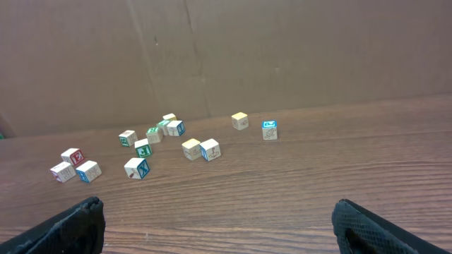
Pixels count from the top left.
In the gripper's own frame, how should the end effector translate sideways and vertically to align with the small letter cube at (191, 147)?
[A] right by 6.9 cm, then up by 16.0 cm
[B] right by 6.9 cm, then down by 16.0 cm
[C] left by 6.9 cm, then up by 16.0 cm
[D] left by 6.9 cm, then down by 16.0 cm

[D] left by 6.9 cm, then down by 16.0 cm

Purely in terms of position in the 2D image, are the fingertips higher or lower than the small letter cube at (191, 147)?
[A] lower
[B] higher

[A] lower

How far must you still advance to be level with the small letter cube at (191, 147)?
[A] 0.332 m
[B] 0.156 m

[A] 0.332 m

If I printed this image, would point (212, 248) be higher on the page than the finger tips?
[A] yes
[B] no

[B] no

